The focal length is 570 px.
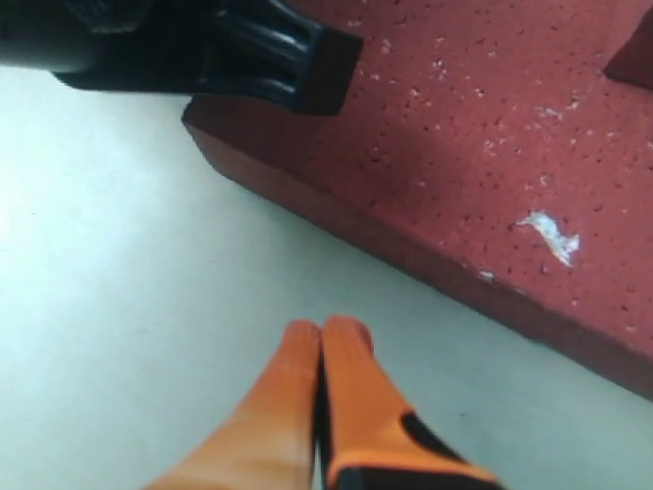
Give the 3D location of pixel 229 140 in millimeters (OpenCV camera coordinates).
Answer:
(-30, -32, 175)

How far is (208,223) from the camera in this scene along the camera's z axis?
8.71 inches

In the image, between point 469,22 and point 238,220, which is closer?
point 469,22

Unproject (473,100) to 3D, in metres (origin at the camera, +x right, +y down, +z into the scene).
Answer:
(0.046, -0.045, 0.175)

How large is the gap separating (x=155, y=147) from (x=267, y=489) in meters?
0.191

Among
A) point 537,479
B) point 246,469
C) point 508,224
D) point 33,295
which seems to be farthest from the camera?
point 33,295

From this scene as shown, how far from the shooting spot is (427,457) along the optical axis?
72 millimetres

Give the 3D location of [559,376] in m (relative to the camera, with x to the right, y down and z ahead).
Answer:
(0.082, 0.046, 0.204)

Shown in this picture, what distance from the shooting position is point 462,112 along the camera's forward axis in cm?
17.4

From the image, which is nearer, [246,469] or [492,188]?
[246,469]

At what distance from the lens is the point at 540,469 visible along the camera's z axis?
197 millimetres

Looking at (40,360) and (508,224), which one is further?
(40,360)

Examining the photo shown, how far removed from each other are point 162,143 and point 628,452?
8.07 inches

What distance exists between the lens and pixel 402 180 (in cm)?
16.9

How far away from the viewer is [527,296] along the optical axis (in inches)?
6.34

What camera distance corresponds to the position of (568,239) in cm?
16.4

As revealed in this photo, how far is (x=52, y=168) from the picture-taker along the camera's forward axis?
0.230m

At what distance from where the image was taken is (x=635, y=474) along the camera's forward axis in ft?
0.640

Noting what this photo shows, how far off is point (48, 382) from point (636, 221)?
0.660 feet

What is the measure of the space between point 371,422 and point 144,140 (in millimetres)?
185

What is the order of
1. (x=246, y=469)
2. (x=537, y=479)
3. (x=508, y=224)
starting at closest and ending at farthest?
1. (x=246, y=469)
2. (x=508, y=224)
3. (x=537, y=479)

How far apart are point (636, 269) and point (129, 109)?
0.196 meters

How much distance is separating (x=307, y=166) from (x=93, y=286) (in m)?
0.102
